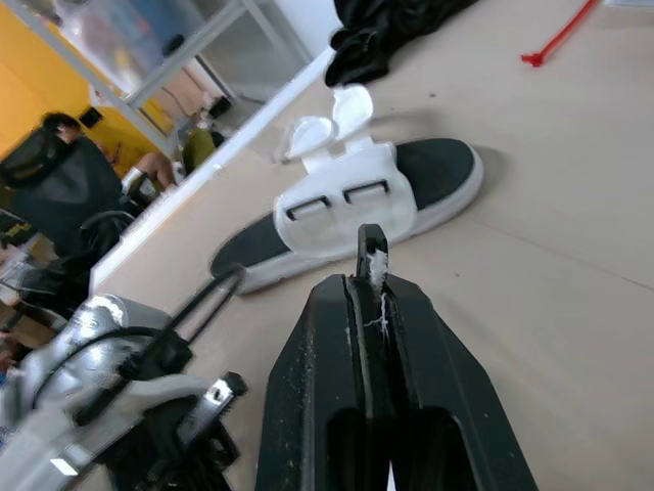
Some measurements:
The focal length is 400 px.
* **relative depth the spot at pixel 214,169 wrt the spot at pixel 542,73:** 0.384 metres
* **relative depth the spot at pixel 321,119 wrt the spot at pixel 606,285:** 0.210 metres
* **relative depth the spot at pixel 372,144 wrt the spot at pixel 403,293:** 0.262 metres
* **line length the spot at pixel 403,293 to the spot at pixel 372,144:** 0.280 metres
* **the spot at pixel 401,181 depth estimate:** 0.290 metres
* **est. distance the spot at pixel 606,285 to the spot at pixel 542,73:** 0.238 metres
